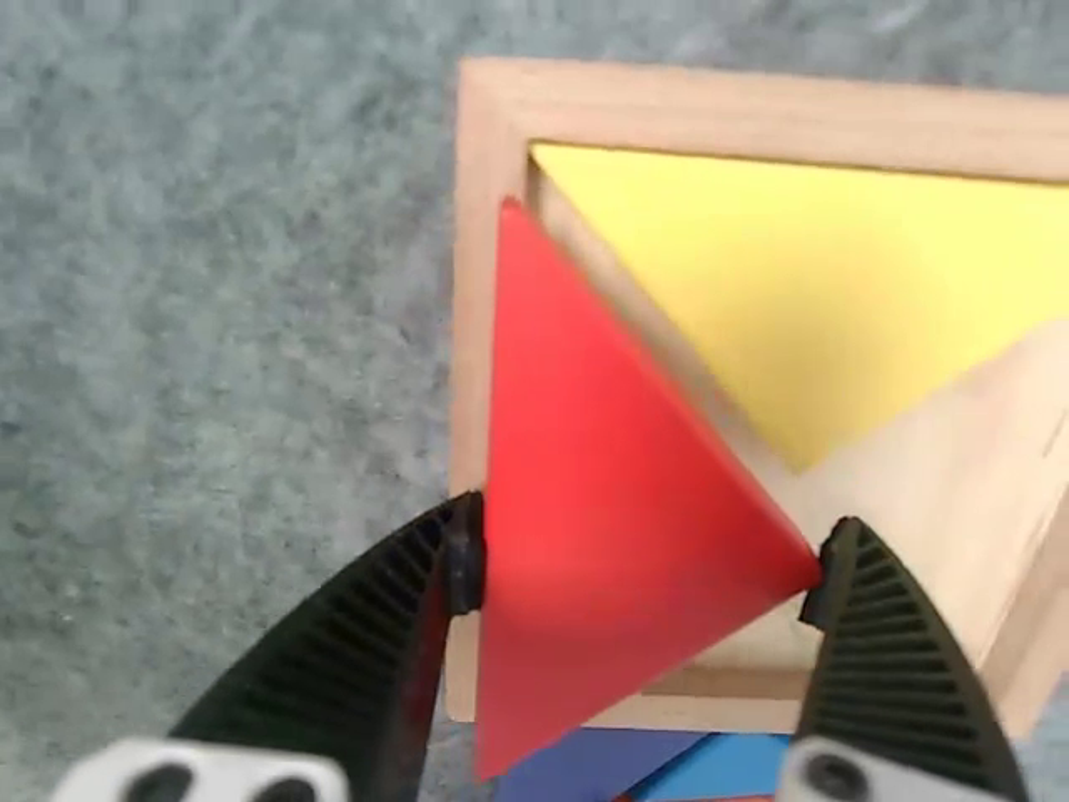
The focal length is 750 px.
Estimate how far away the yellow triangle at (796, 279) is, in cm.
12.3
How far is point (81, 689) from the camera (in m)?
0.160
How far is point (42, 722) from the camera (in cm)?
16.5
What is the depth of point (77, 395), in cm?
12.9
